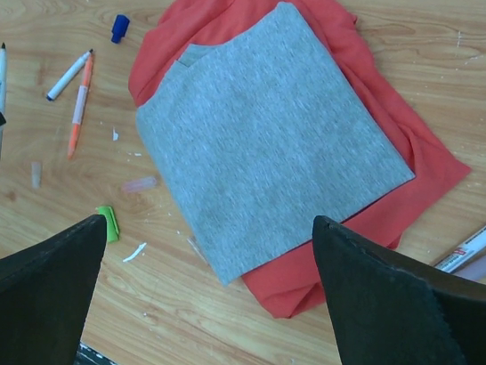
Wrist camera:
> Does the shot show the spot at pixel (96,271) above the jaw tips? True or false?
False.
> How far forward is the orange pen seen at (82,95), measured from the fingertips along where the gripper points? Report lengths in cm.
27.0
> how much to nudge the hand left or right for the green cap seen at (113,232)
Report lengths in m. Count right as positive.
-0.098
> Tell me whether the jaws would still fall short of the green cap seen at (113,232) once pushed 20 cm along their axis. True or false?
False.
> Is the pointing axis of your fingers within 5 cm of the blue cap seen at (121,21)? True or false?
False.
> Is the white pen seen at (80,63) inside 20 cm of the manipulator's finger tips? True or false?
False.
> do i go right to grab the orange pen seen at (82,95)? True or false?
False.
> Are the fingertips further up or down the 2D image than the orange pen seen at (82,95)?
Down.
